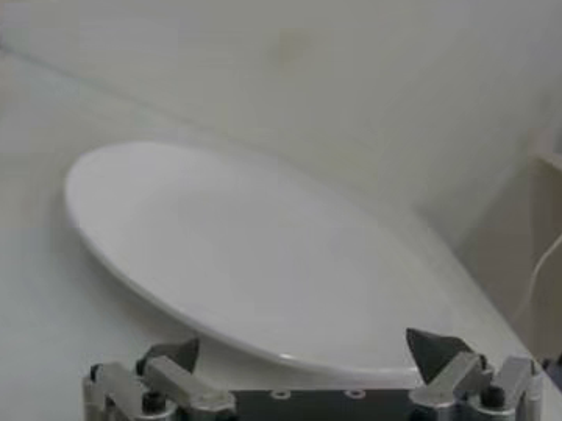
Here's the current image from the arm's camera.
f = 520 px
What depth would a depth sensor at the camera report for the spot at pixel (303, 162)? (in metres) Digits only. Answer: 0.733
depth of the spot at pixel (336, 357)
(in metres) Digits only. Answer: 0.317
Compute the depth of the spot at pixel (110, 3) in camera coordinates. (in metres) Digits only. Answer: 0.652
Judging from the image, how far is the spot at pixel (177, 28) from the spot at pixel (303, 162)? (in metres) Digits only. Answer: 0.244
